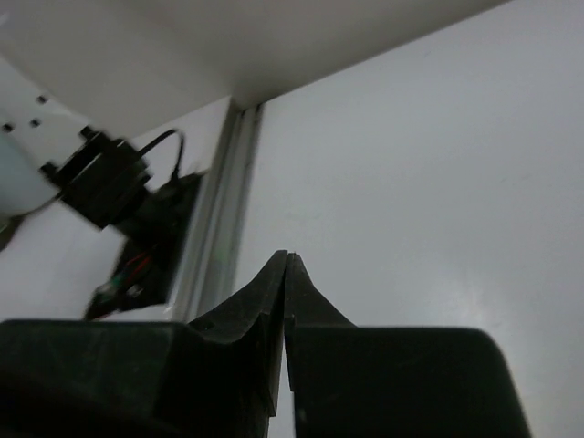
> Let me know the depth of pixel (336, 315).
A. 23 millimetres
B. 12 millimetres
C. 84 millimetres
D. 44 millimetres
C
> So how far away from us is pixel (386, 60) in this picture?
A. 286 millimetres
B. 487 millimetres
B
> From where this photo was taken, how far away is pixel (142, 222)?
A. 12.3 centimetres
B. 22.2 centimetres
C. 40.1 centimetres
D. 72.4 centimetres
C
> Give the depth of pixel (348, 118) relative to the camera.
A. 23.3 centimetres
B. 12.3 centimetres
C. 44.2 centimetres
C
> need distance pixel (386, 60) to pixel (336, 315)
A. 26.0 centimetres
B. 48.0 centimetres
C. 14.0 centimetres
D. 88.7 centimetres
B
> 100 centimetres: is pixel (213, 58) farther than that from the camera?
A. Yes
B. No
B
